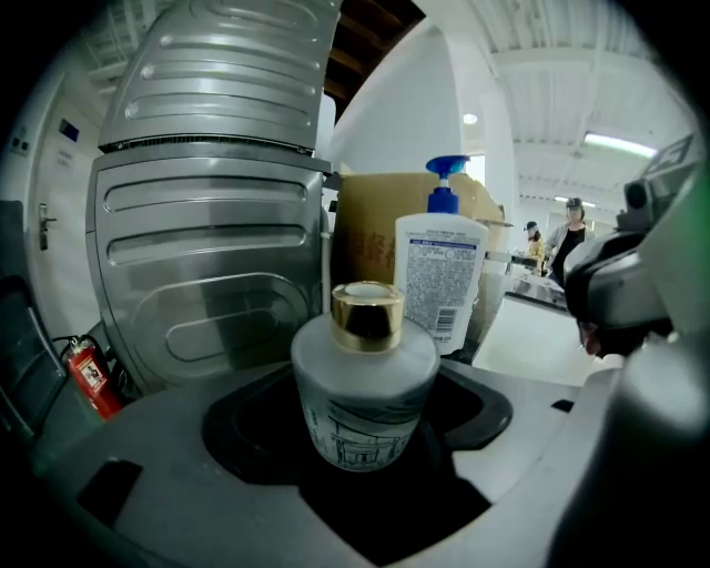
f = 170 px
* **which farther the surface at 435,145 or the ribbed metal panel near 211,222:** surface at 435,145
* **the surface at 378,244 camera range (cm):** 50
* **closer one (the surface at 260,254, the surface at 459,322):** surface at 459,322
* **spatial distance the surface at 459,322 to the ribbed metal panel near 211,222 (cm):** 40
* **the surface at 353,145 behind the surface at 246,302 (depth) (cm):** 92
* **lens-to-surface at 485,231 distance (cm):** 13
